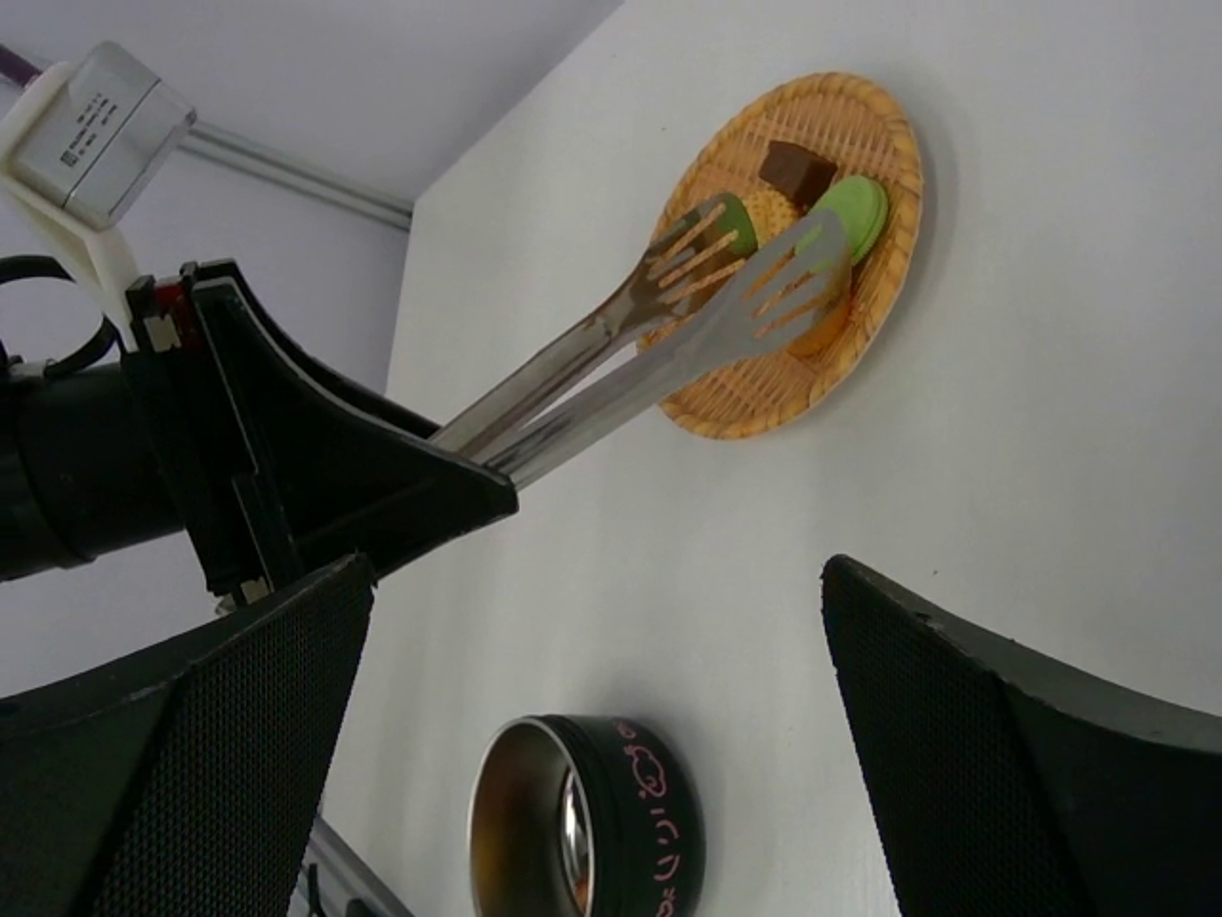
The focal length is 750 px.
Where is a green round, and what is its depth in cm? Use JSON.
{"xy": [863, 207], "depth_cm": 30.8}
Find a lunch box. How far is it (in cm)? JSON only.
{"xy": [642, 822], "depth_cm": 33.0}
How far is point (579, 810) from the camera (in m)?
0.406
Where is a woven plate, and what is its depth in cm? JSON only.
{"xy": [743, 404], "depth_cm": 35.9}
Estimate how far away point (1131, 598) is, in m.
0.227
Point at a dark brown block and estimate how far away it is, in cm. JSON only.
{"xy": [793, 172], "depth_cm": 34.7}
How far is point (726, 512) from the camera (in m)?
0.377
